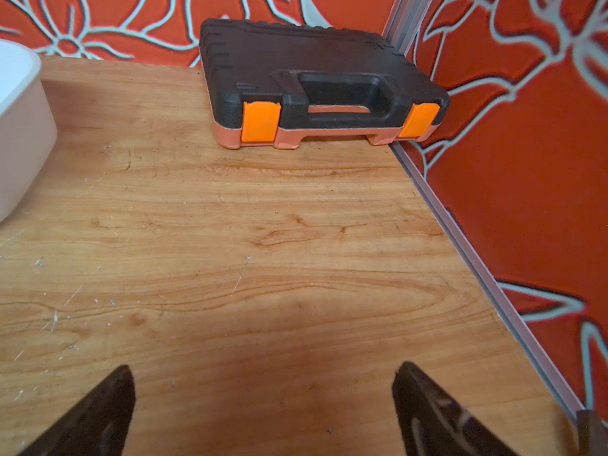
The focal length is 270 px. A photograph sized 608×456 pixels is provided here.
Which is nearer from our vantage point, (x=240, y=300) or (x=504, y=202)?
(x=240, y=300)

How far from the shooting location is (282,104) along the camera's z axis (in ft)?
0.83

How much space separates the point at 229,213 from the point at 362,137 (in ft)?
0.69

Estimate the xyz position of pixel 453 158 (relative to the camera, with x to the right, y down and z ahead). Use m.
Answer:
(0.176, -0.078, 0.355)

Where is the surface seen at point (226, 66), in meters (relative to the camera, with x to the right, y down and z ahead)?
(-0.079, -0.153, 0.265)

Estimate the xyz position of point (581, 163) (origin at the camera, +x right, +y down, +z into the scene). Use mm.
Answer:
(218, -48, 250)

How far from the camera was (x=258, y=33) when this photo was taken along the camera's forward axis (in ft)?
1.12

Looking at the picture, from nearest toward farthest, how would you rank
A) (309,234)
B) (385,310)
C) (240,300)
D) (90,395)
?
1. (90,395)
2. (240,300)
3. (385,310)
4. (309,234)

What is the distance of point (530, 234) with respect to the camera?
28.4cm

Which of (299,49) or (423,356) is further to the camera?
(299,49)

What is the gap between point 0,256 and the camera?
0.15 meters

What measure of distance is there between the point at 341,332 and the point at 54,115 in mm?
331

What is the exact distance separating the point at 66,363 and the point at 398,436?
0.19 m

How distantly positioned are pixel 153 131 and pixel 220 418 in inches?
9.94

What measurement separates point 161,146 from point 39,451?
0.25m

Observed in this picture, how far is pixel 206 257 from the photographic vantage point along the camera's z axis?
0.646ft

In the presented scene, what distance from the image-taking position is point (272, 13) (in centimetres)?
38.6

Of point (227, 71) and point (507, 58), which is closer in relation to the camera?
point (227, 71)

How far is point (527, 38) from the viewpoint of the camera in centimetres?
28.4

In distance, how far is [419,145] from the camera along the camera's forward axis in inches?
15.78

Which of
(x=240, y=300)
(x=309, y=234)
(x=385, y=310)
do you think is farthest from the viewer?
(x=309, y=234)

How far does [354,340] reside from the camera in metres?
0.19

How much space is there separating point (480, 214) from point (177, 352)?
1.067 ft
